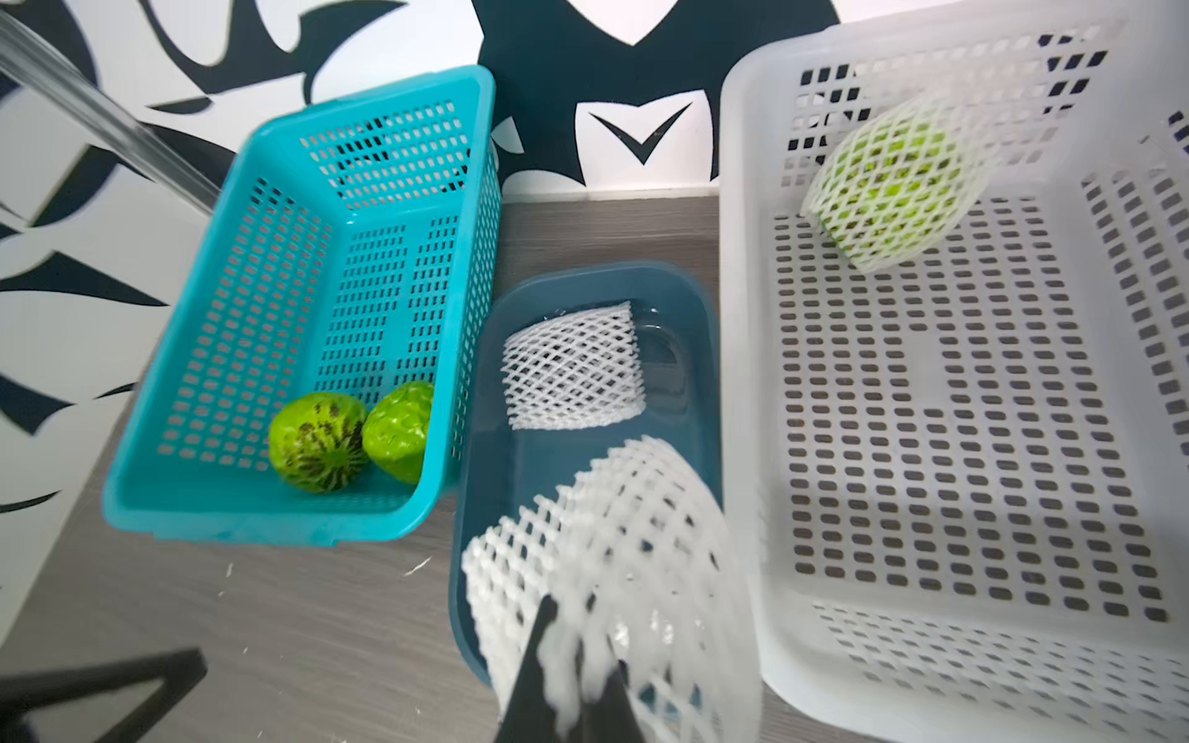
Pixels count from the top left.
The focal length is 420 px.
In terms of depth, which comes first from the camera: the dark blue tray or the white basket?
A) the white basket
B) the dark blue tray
A)
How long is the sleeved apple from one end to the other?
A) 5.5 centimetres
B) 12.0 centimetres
B)
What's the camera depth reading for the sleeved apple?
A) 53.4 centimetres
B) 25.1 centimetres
B)
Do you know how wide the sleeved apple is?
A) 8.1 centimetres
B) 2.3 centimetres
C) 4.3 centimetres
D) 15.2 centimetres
A)
